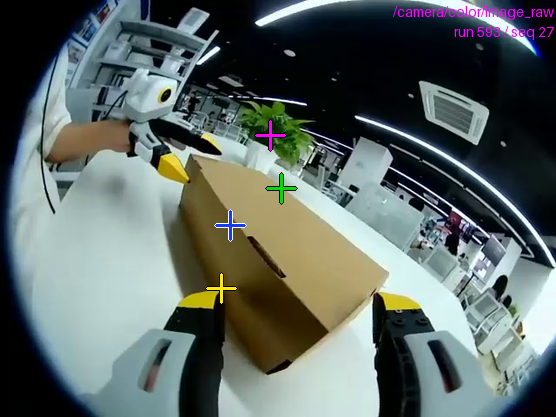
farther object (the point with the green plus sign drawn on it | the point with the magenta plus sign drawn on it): point with the magenta plus sign drawn on it
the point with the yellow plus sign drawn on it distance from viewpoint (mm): 154
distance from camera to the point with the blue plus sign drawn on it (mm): 144
